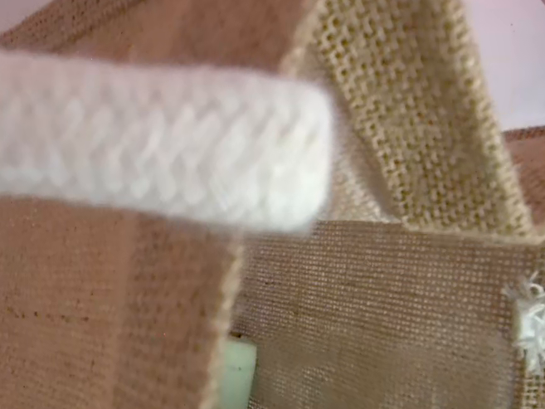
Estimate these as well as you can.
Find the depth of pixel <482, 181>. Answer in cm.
12.1 cm
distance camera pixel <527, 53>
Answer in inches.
30.1 in
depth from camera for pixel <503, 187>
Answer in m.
0.122 m
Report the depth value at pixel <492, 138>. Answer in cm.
11.4 cm
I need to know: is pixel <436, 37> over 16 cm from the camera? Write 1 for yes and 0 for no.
0
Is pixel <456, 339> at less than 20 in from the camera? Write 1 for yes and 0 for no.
1
